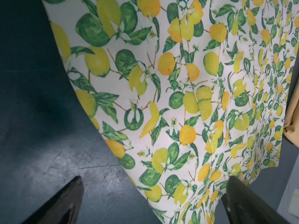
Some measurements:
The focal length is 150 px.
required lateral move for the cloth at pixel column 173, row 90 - right
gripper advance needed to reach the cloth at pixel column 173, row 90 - 81 mm
